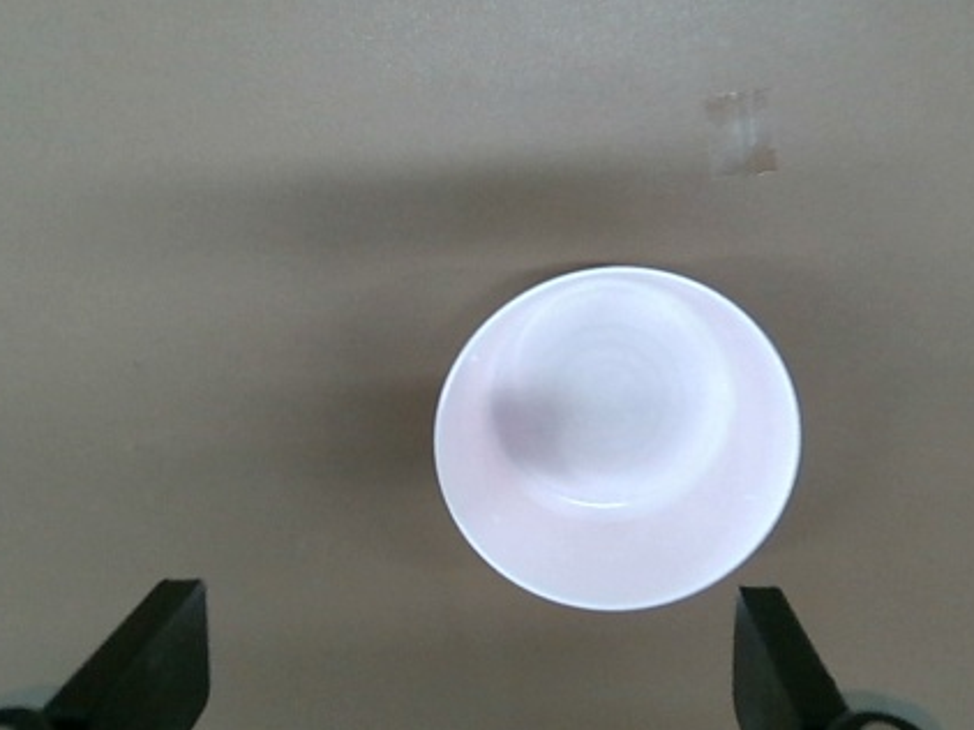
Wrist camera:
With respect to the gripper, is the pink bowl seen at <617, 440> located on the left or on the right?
Right
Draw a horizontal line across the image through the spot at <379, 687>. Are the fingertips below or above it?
Above
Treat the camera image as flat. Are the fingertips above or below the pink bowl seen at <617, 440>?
Below
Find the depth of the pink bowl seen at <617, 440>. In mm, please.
~336 mm
